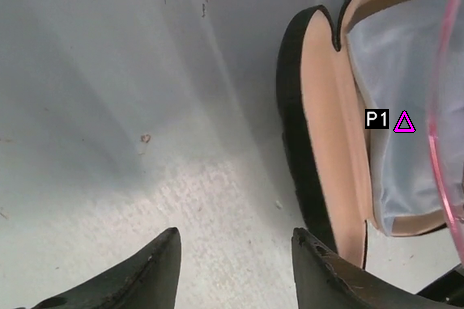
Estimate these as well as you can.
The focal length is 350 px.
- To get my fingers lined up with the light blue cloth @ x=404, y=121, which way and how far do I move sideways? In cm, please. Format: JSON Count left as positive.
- {"left_cm": -8.8}
